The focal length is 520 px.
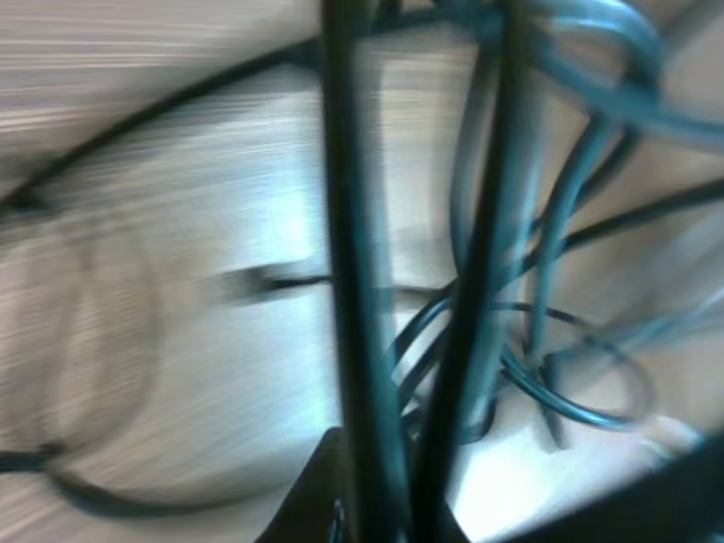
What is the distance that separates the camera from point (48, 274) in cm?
19.6

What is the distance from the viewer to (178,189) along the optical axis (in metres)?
0.227

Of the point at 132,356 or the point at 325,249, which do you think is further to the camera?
the point at 325,249

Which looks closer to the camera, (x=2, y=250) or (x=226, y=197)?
(x=2, y=250)

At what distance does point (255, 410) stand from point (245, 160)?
0.404 feet

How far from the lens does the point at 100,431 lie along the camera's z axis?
21.2 cm

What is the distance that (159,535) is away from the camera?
0.232 m

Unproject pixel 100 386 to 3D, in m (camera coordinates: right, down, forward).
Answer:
(-0.106, 0.047, 0.211)

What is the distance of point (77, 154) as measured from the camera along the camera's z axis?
19.9cm

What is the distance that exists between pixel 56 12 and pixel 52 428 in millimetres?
156

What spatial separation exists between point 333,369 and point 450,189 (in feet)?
0.479

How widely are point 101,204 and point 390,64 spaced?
0.182 metres

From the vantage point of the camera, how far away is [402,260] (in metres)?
0.327

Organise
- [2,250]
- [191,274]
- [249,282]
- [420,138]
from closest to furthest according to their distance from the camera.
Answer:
[2,250]
[191,274]
[249,282]
[420,138]

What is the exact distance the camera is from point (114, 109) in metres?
0.207

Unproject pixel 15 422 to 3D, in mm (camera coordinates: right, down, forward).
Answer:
(-128, 56, 192)

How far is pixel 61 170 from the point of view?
196mm

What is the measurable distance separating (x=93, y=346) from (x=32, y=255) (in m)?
0.042

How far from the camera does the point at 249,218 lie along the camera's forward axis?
0.252 meters

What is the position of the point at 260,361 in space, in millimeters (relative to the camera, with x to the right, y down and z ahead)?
(-51, 45, 262)

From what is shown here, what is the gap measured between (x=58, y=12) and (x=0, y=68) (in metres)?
0.030

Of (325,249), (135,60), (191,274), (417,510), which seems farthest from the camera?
(325,249)
